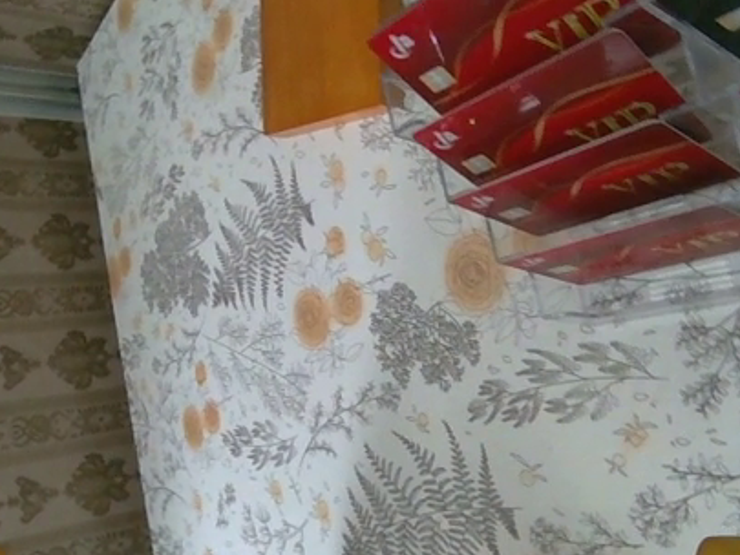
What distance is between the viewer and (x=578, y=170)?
24.1 cm

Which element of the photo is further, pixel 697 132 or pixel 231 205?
pixel 231 205

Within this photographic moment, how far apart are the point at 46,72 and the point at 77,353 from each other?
0.333m

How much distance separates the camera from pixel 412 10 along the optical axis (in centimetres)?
23.0

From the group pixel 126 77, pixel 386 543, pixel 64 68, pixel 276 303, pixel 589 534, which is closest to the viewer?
pixel 589 534

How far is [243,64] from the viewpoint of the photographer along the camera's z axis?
527 millimetres

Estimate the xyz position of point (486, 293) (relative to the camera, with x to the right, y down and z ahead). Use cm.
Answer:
(5.8, 0.8, 35.9)

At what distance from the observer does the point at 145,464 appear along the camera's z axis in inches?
28.00

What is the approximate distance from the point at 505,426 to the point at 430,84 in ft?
0.583

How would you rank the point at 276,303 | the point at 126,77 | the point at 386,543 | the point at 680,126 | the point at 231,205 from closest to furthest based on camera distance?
the point at 680,126, the point at 386,543, the point at 276,303, the point at 231,205, the point at 126,77

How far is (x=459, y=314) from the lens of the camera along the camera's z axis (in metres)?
0.374

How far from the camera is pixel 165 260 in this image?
2.135 feet

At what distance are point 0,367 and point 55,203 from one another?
8.10 inches

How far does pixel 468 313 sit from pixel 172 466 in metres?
0.407

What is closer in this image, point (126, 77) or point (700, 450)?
point (700, 450)

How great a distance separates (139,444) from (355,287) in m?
0.399

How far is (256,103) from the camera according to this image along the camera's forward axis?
516 mm

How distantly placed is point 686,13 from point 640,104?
34 millimetres

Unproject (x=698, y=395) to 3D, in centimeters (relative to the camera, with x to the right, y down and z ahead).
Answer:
(12.8, 4.6, 27.8)

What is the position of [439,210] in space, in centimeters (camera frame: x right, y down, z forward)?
(3.6, -3.5, 38.1)

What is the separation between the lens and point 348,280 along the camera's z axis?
1.457 ft

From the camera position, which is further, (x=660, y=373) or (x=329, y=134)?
(x=329, y=134)

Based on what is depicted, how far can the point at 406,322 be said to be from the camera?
1.330ft
